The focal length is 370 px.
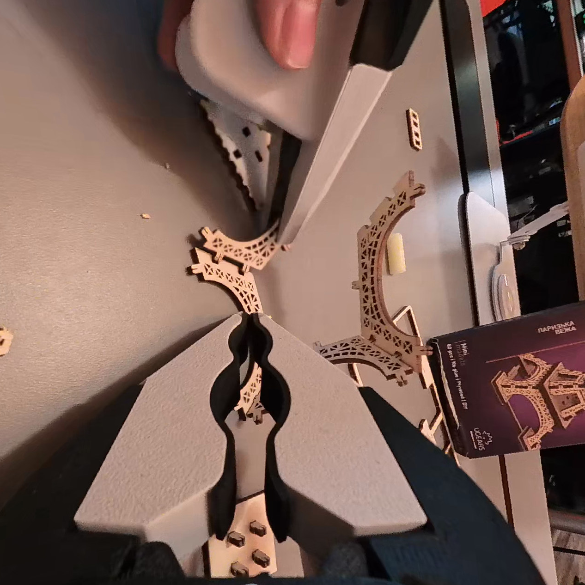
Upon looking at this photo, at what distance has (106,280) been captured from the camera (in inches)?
4.47

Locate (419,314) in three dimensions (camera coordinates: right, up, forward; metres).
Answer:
(0.092, -0.019, 0.288)

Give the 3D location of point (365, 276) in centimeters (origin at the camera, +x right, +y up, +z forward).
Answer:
(2.8, 0.5, 15.5)

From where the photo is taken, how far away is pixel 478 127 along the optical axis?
493 millimetres

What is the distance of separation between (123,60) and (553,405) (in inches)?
12.38

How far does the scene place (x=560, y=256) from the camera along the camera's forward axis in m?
1.677

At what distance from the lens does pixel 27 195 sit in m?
0.102

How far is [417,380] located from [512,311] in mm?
251

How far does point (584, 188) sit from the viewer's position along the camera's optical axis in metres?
0.311

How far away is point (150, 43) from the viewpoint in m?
0.147

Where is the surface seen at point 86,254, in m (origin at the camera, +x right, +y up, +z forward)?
(-0.063, 0.011, 0.110)

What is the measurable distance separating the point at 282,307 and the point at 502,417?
0.201 metres

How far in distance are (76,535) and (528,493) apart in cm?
53.0

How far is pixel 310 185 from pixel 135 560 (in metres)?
0.124

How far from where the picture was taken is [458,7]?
0.499 m

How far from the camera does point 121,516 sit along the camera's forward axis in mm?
56

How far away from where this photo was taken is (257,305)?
159 mm
